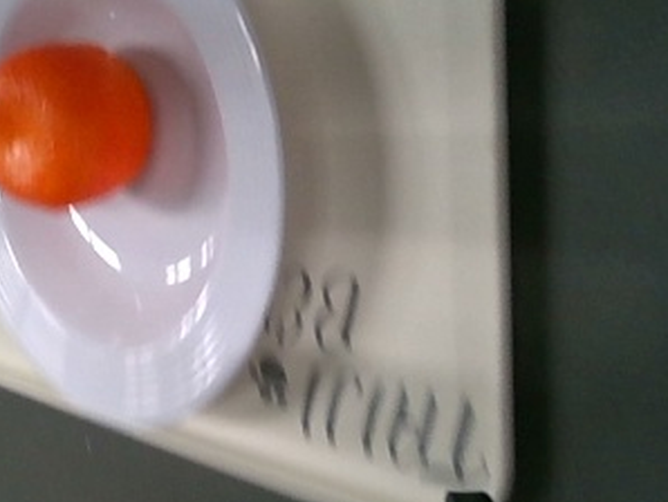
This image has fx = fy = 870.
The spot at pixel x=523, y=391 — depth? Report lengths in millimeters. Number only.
288
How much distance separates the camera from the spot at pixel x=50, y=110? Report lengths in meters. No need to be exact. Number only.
0.32
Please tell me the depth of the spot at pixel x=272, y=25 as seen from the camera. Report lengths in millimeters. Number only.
317
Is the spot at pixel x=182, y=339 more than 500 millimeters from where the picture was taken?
No.
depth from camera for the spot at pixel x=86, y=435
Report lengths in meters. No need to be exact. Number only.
0.45
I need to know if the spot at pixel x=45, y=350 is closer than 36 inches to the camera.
Yes.
